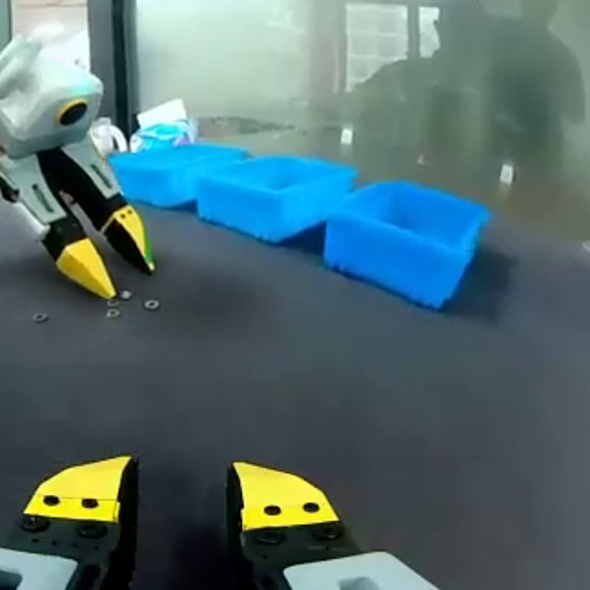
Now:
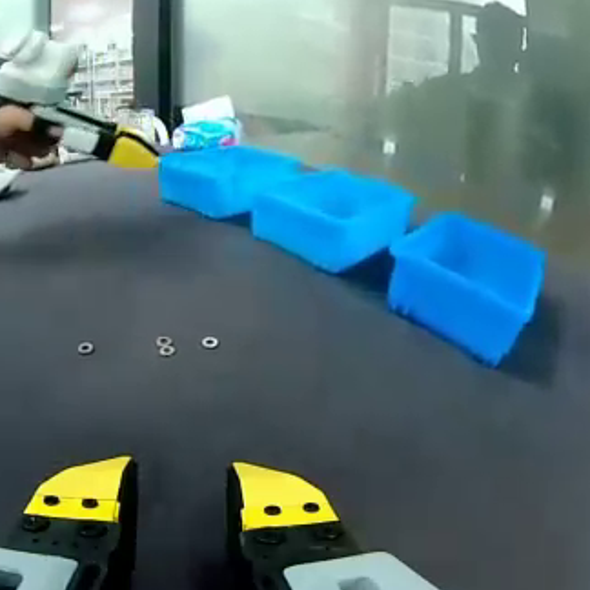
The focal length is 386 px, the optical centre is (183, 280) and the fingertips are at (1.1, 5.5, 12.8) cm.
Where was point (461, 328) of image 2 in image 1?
[399, 277]
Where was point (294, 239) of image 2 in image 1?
[236, 216]
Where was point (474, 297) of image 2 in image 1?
[407, 244]
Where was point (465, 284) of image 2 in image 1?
[397, 233]
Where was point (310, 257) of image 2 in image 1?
[252, 231]
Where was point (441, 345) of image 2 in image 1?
[379, 294]
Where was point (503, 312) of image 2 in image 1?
[437, 255]
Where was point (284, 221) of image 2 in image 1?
[227, 200]
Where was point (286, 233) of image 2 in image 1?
[229, 212]
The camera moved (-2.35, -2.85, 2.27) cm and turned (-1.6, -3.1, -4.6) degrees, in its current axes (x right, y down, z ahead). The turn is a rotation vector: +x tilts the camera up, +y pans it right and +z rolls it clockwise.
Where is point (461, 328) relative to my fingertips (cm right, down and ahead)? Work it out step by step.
Match in image 1: (399, 277)
Lens distortion: too large to triangulate
Depth by eye ≈ 22.1 cm
Right of the camera ≈ 19.8 cm
Down from the camera ≈ 3.4 cm
Offset = (right, down, depth) - fingertips = (19.8, 3.4, 22.1) - (1.1, 5.5, 12.8) = (18.7, -2.1, 9.3) cm
Is that point where the fingertips would close? no
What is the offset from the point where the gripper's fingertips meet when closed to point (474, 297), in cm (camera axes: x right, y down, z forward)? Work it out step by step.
Match in image 1: (407, 244)
Lens distortion: too large to triangulate
Depth by eye ≈ 20.5 cm
Right of the camera ≈ 19.6 cm
Down from the camera ≈ 1.2 cm
Offset = (right, down, depth) - fingertips = (19.6, 1.2, 20.5) - (1.1, 5.5, 12.8) = (18.5, -4.3, 7.7) cm
Is that point where the fingertips would close? no
